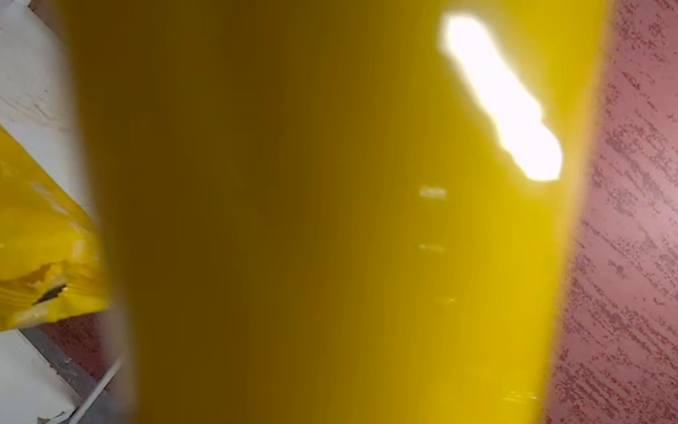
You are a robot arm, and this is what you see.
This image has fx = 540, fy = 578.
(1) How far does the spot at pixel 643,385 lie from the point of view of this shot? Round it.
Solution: Approximately 67 cm.
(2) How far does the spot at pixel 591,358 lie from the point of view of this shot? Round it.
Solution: Approximately 68 cm.
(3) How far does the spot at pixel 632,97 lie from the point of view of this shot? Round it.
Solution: Approximately 66 cm.
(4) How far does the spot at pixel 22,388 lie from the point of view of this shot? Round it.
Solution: Approximately 35 cm.
